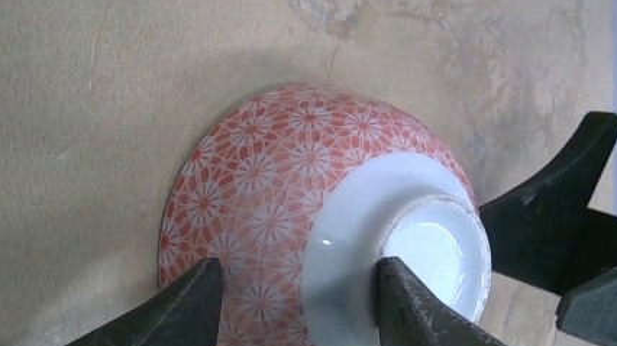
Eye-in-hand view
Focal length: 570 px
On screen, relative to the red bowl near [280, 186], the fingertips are lower.
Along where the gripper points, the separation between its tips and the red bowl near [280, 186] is 0.018 m.
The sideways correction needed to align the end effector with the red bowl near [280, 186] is 0.005 m to the left.
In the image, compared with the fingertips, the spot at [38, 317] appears lower.
